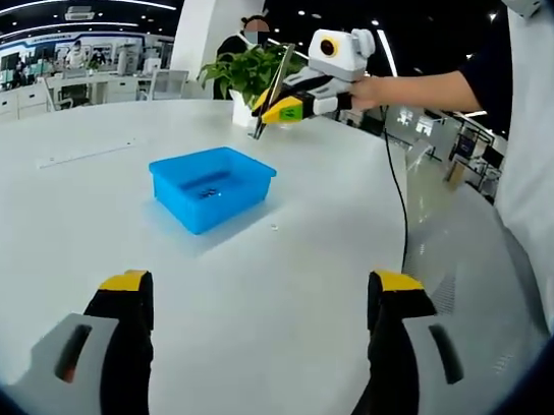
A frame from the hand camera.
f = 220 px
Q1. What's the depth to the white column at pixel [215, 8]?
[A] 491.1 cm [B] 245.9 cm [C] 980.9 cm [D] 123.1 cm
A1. [B] 245.9 cm

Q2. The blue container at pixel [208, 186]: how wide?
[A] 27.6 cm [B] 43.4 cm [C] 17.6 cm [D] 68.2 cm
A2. [C] 17.6 cm

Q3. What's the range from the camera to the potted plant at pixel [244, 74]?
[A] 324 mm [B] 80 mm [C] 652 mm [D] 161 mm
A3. [C] 652 mm

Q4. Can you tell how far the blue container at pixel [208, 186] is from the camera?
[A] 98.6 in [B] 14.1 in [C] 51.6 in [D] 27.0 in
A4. [B] 14.1 in

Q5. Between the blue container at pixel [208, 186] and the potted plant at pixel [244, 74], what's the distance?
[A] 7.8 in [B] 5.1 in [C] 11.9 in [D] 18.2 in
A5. [D] 18.2 in

